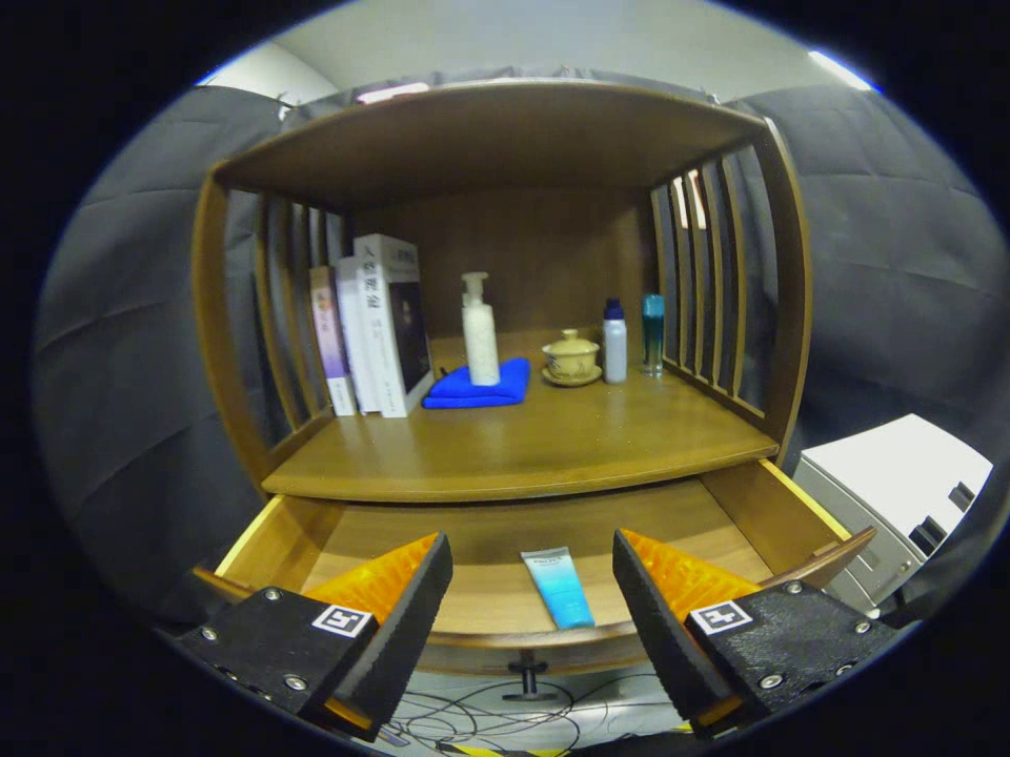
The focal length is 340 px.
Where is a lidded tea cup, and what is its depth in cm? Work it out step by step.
Location: (571, 357)
Opposite edges: (545, 358), (597, 358)
Size in the image = 597 - 545 = 52 px
True size ≈ 7.3 cm
Depth = focal length · true size / size in the image = 340 · 7.3 / 52 = 47.7 cm
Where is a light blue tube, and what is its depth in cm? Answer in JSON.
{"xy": [560, 587], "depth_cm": 26.4}
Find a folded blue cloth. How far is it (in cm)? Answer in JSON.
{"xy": [472, 395], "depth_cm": 44.9}
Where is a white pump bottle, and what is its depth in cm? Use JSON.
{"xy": [479, 331], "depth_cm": 46.9}
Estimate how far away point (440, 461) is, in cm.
31.5
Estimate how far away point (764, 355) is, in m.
1.048
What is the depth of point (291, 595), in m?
0.065
